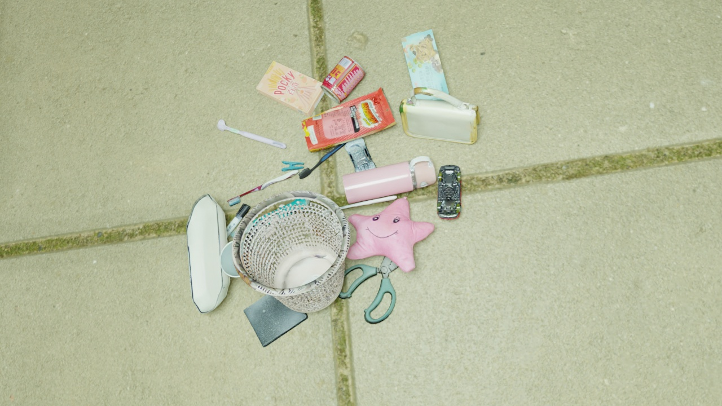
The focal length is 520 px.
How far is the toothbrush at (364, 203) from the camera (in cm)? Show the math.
Edges: (339, 207), (397, 197)
Actual span parallel to the image plane: about 13.1 cm
Apparent span = sqrt((397 - 339)^2 + (207 - 197)^2) = 59 px
Distance from the camera = focal length * actual span / apparent span = 520 * 13.1 / 59 = 115.5 cm
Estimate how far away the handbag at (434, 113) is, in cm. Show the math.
Edges: (400, 110), (479, 120)
Actual span parallel to the image plane: about 16.7 cm
Apparent span = sqrt((479 - 400)^2 + (120 - 110)^2) = 80 px
Distance from the camera = focal length * actual span / apparent span = 520 * 16.7 / 80 = 108.5 cm
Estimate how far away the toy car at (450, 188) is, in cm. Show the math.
Edges: (450, 164), (448, 219)
Actual span parallel to the image plane: about 11.6 cm
Apparent span = sqrt((450 - 448)^2 + (219 - 164)^2) = 55 px
Distance from the camera = focal length * actual span / apparent span = 520 * 11.6 / 55 = 109.7 cm
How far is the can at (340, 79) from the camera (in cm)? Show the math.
Edges: (357, 62), (328, 95)
Actual span parallel to the image plane: about 10.1 cm
Apparent span = sqrt((357 - 328)^2 + (95 - 62)^2) = 44 px
Distance from the camera = focal length * actual span / apparent span = 520 * 10.1 / 44 = 119.4 cm
